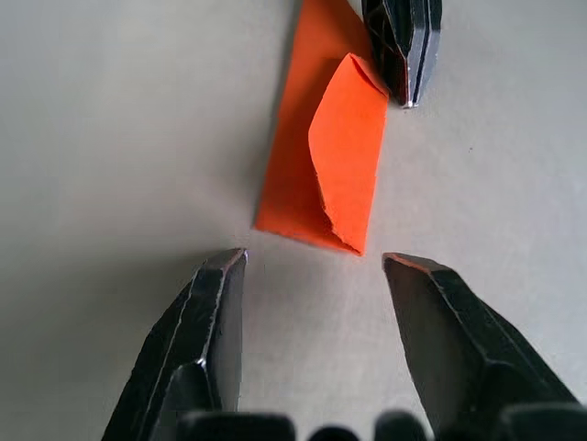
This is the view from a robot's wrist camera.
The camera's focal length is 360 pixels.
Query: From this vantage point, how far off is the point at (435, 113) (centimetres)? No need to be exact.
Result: 16 cm
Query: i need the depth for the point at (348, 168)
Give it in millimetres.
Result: 128 mm
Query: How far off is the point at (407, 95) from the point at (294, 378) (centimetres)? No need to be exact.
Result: 12 cm
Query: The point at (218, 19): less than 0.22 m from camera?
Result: Yes
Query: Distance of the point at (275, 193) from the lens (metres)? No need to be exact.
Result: 0.12 m
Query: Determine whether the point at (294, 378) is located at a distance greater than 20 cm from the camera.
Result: No
